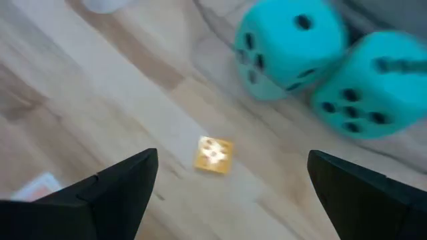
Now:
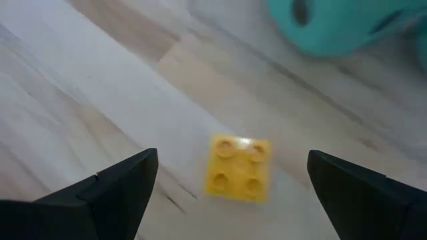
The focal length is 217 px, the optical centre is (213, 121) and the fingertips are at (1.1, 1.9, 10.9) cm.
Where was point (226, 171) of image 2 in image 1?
[208, 155]
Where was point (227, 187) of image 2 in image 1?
[208, 163]
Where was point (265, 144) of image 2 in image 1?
[230, 144]
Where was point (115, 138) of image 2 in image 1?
[140, 134]
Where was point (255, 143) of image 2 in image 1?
[224, 142]
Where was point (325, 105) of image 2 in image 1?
[264, 127]
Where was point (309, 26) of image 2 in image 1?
[256, 84]
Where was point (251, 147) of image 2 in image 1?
[222, 144]
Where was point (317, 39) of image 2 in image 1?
[260, 91]
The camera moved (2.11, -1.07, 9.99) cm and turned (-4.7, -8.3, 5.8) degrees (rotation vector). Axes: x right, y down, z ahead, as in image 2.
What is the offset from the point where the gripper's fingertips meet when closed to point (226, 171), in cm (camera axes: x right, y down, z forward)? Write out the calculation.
Match in image 1: (208, 155)
Lens distortion: small
With the camera's turn undone = (208, 155) rotated by (4.7, 8.3, -5.8) degrees = (242, 136)
Parallax in y = 136 - 171 = -35 px
Pixels from centre = 136 - 121 = 15 px
Depth = (focal length × move down - pixels from centre × move ahead) / parallax = (217 × (-1.07) - 15 × 9.99) / (-35) = (-232.19 - 149.85) / (-35) = -382.04 / (-35) = 10.9 cm
Right of the camera = (x - centre x) × depth / focal length = (226 - 213) × 10.9 / 217 = 0.7 cm
Down from the camera = (y - centre y) × depth / focal length = (171 - 121) × 10.9 / 217 = 2.5 cm
From the fingertips = (right, down, depth) - fingertips = (0.7, 2.5, 10.9) - (1.1, 1.9, 10.9) = (-0.4, 0.6, 0.0) cm
Would the fingertips close on that exact spot? yes
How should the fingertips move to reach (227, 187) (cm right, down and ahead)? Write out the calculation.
Match in image 1: (208, 163)
Lens distortion: small
With the camera's turn undone = (208, 163) rotated by (4.7, 8.3, -5.8) degrees = (243, 144)
Parallax in y = 144 - 187 = -43 px
Pixels from centre = 144 - 121 = 23 px
Depth = (focal length × move down - pixels from centre × move ahead) / parallax = (217 × (-1.07) - 23 × 9.99) / (-43) = (-232.19 - 229.77) / (-43) = -461.96 / (-43) = 10.7 cm
Right of the camera = (x - centre x) × depth / focal length = (227 - 213) × 10.7 / 217 = 0.7 cm
Down from the camera = (y - centre y) × depth / focal length = (187 - 121) × 10.7 / 217 = 3.3 cm
From the fingertips = (right, down, depth) - fingertips = (0.7, 3.3, 10.7) - (1.1, 1.9, 10.9) = (-0.4, 1.4, -0.2) cm
Would the fingertips close on that exact spot? maybe
